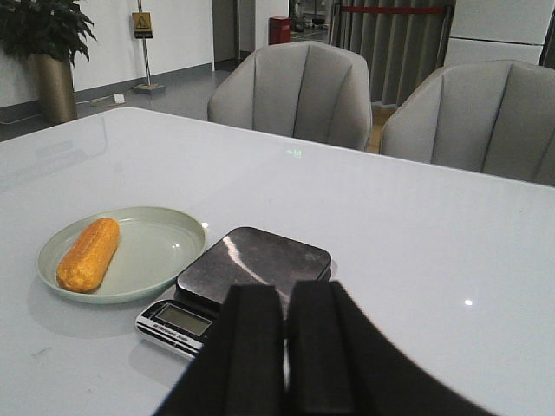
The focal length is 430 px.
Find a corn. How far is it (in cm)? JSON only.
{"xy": [83, 266], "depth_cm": 46.6}
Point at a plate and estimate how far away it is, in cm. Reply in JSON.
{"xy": [162, 240], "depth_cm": 57.6}
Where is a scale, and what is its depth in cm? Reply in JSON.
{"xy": [251, 256], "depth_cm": 49.5}
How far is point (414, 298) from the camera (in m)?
0.49
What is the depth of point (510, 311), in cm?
47.9
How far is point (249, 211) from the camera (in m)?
0.67
